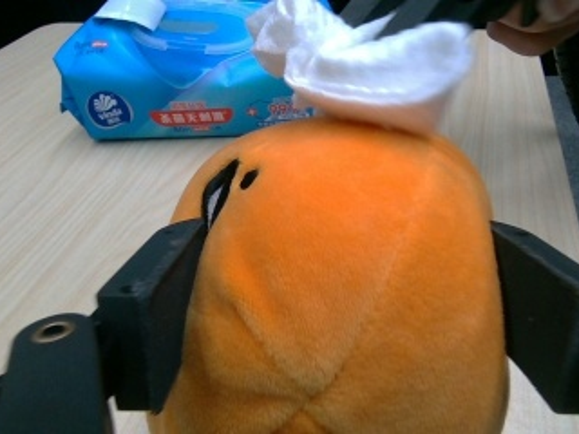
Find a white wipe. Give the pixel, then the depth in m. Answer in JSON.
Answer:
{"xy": [368, 60], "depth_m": 0.085}

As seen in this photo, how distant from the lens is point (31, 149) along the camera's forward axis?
322 mm

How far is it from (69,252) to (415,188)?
23.1cm

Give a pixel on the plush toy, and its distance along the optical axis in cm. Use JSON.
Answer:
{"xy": [337, 279], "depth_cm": 6.4}

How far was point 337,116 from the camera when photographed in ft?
0.32

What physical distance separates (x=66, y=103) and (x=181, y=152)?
0.09m

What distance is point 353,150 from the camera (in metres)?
0.09

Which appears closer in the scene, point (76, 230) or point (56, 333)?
point (56, 333)

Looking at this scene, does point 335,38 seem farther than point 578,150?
No

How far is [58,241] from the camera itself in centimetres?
24.6

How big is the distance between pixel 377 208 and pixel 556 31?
0.16m

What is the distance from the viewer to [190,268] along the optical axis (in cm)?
8.0

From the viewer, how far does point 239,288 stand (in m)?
0.07

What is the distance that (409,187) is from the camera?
0.225 feet

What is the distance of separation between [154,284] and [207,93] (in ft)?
0.73

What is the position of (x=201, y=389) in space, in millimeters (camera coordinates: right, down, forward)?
(-16, 31, 71)

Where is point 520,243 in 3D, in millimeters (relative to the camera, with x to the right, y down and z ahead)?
(49, 6, 80)

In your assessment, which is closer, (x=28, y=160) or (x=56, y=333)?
(x=56, y=333)

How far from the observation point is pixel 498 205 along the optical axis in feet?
0.73
